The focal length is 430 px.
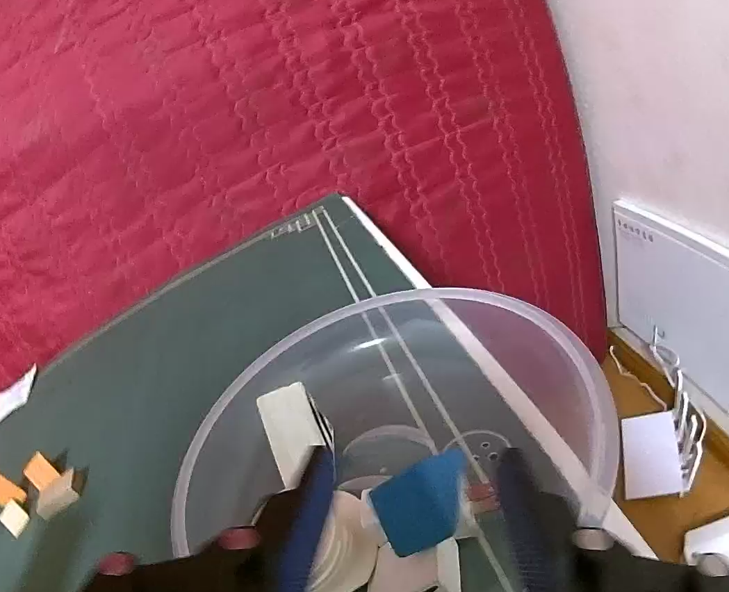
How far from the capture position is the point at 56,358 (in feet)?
2.10

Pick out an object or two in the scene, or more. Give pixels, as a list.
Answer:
- clear plastic bowl [558, 353]

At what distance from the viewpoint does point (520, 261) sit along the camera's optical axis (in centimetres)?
83.1

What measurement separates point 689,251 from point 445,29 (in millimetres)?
574

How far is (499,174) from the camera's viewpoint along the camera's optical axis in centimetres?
74.7

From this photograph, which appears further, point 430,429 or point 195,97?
point 195,97

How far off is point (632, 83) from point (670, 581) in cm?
78.7

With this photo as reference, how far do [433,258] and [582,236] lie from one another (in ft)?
1.19

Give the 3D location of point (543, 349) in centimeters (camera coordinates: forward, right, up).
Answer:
(20.5, 9.2, -2.6)

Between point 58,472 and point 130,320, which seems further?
point 130,320

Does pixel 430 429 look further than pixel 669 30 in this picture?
No

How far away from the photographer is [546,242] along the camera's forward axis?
831 millimetres

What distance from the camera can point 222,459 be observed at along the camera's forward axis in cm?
23.3

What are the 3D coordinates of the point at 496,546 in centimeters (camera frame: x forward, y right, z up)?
(15.2, 5.4, -10.4)

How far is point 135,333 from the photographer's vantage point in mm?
533

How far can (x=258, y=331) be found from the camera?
39.0 centimetres

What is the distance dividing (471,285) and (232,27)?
0.64 m

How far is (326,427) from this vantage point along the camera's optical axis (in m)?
0.23
